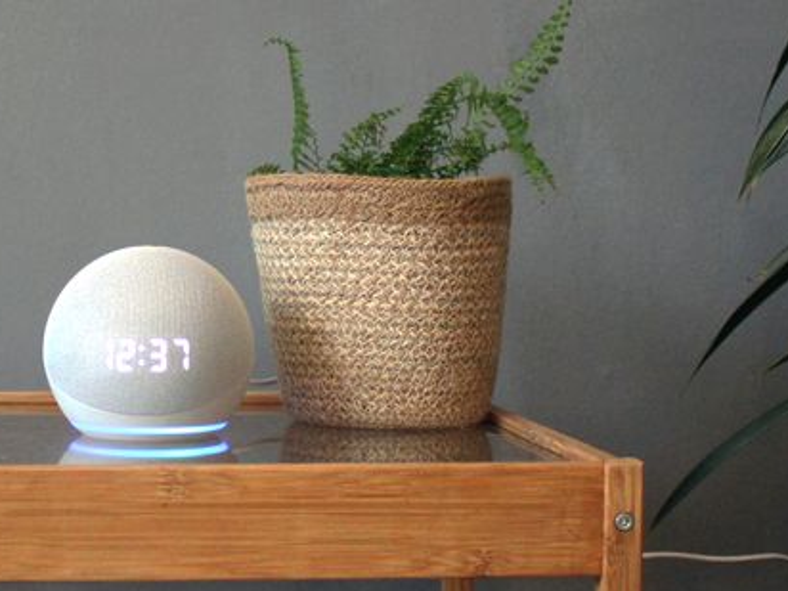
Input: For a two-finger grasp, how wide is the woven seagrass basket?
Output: Around 0.13m across.
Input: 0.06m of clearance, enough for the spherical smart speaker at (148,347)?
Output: no
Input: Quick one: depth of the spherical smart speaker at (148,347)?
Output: Estimated at 1.31m.
